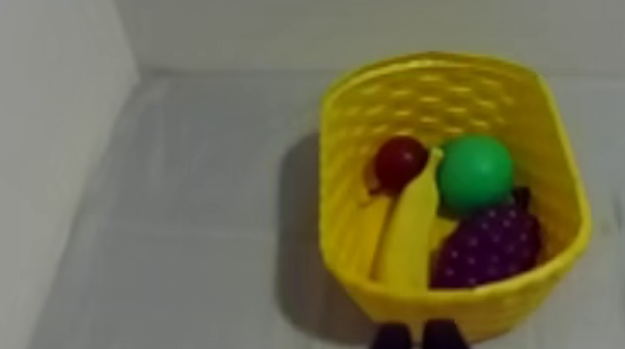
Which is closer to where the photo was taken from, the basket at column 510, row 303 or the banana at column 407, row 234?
The basket.

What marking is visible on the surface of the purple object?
Small pale dots

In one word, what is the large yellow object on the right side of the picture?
Basket

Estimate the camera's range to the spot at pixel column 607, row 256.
20.3 inches.

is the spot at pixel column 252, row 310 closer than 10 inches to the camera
No.

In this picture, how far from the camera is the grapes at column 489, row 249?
18.6 inches.

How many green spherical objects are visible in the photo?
One green object

